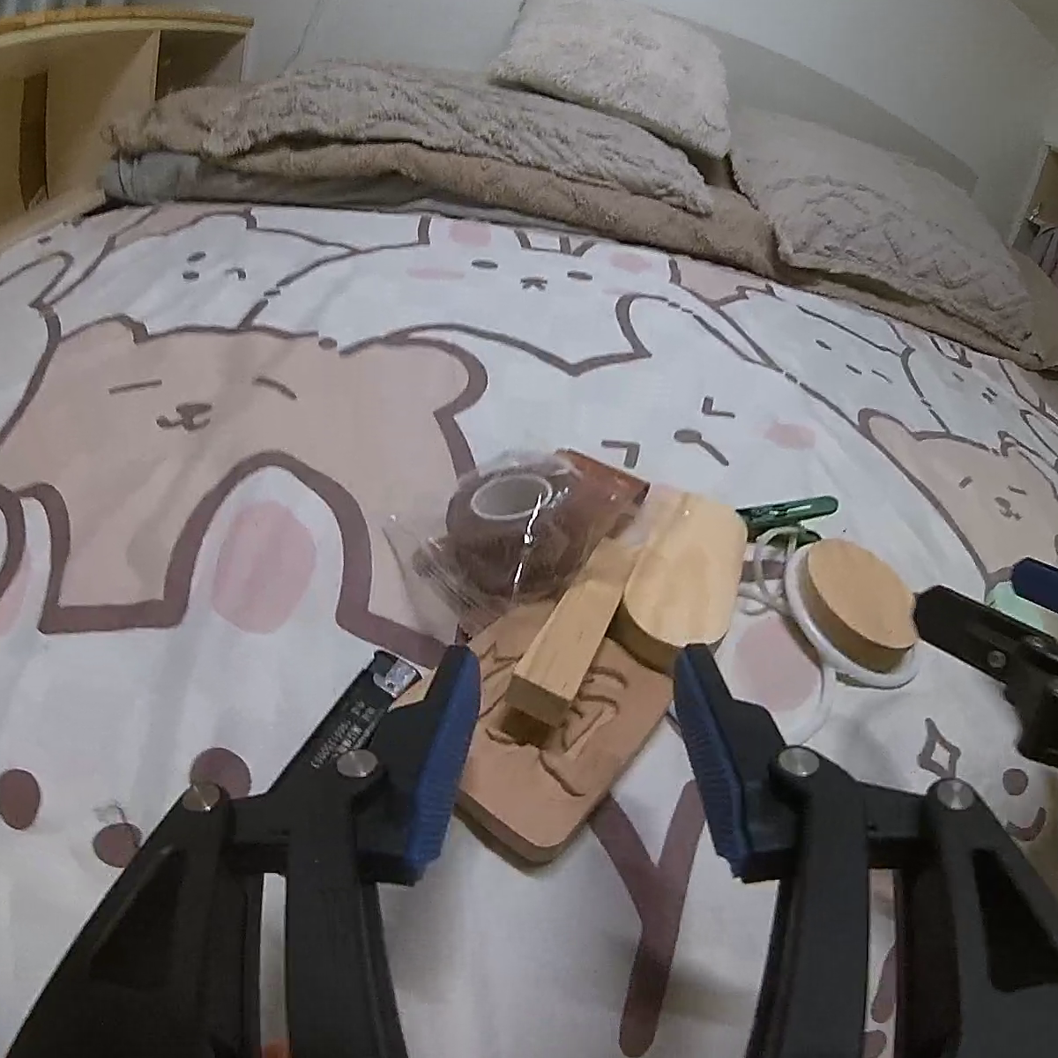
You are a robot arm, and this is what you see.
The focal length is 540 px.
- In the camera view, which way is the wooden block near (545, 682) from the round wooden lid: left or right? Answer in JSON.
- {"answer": "left"}
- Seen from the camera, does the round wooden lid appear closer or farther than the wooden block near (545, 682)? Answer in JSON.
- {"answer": "farther"}
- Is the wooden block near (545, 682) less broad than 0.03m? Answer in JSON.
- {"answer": true}
